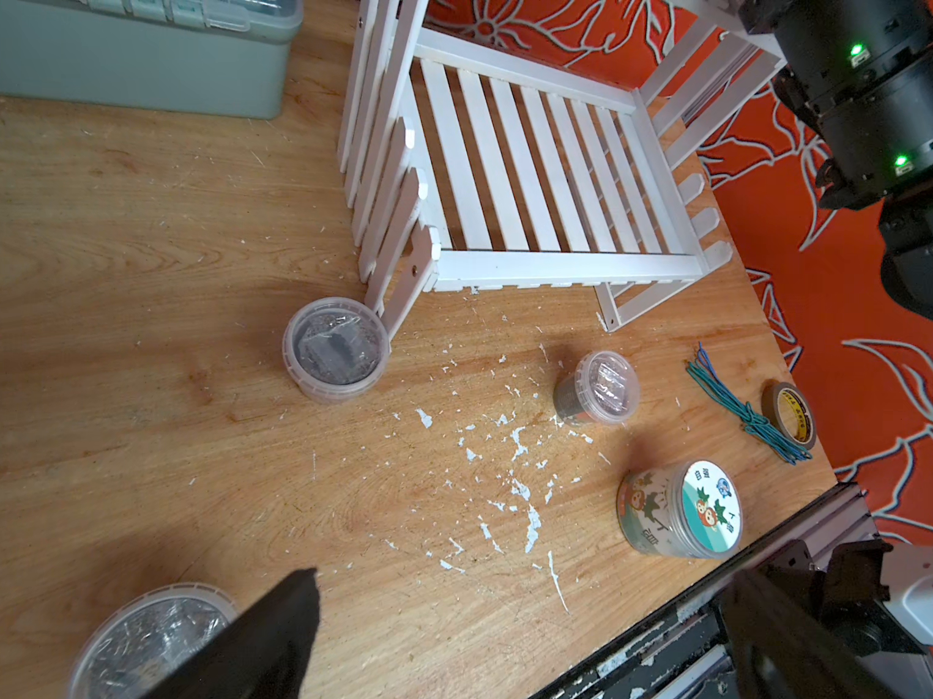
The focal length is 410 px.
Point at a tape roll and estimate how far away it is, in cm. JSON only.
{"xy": [782, 401], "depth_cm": 64.2}
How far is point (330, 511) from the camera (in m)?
0.312
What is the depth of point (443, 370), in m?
0.393
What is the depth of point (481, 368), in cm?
41.4
